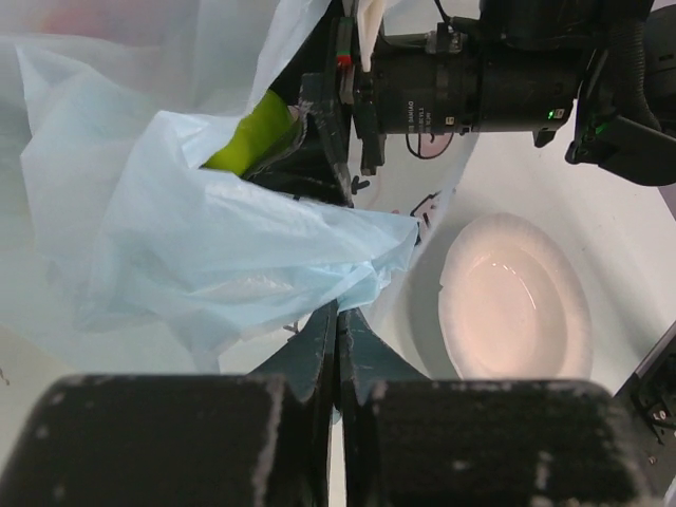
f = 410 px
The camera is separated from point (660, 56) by 189 mm.
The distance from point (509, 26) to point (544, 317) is 354 mm.
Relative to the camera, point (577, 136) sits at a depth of 213 mm.
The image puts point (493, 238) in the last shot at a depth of 429 mm.
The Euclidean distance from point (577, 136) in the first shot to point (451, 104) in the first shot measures 67 mm.
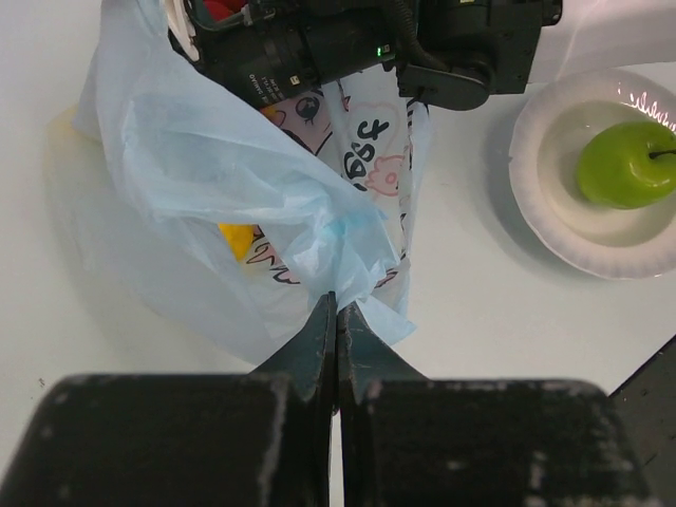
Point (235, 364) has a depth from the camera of 357 mm.
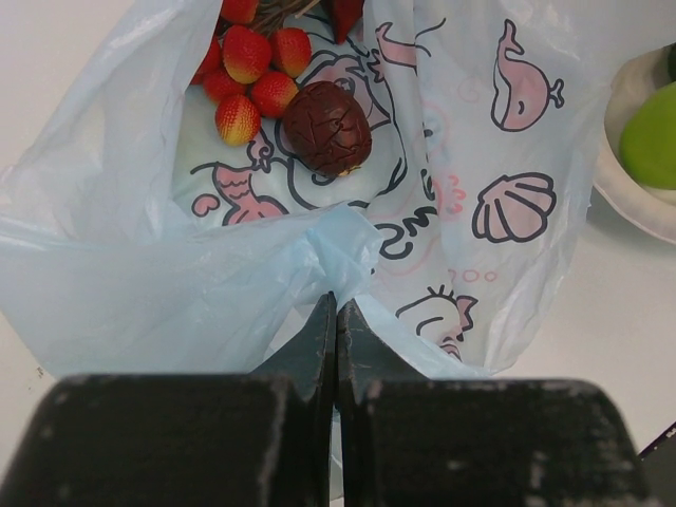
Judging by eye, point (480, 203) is 261 mm from the camera.
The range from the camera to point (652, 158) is 296 mm.
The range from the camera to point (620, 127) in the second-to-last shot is 362 mm.
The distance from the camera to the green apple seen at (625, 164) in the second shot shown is 349 mm.
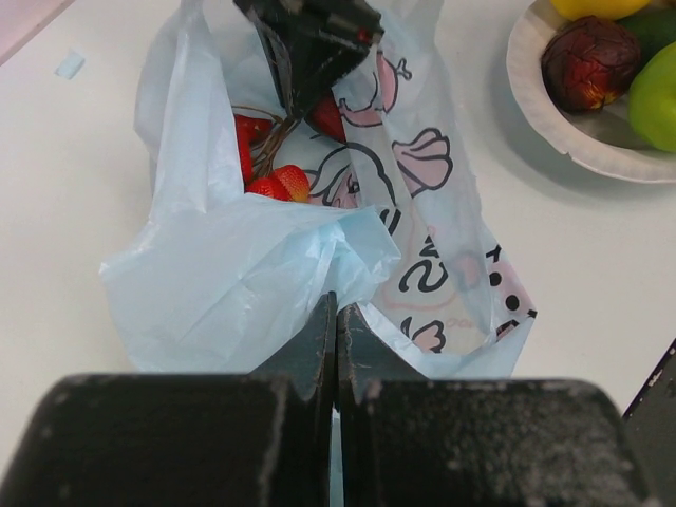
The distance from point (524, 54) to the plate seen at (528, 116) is 65 mm.
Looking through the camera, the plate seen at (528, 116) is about 339 mm away.
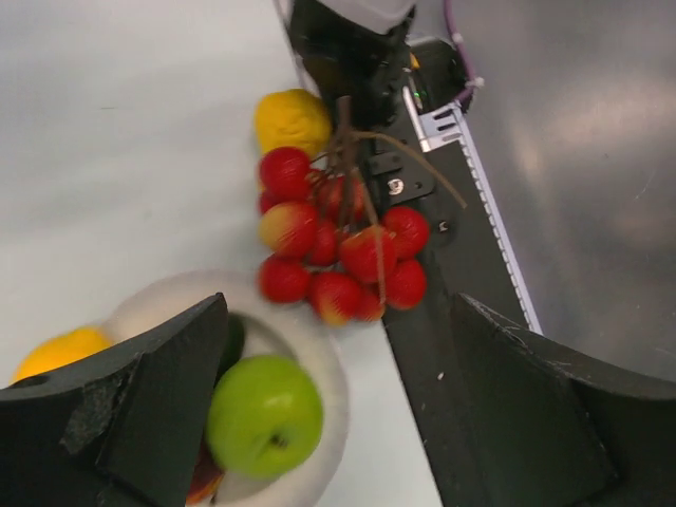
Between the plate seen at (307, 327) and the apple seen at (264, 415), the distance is 82 mm.
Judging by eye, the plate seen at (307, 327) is 319 mm from the camera.
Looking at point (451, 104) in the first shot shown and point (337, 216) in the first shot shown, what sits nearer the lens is point (337, 216) in the first shot shown.
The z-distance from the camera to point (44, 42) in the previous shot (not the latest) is 488 mm.
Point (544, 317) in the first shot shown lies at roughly 456 mm from the camera.
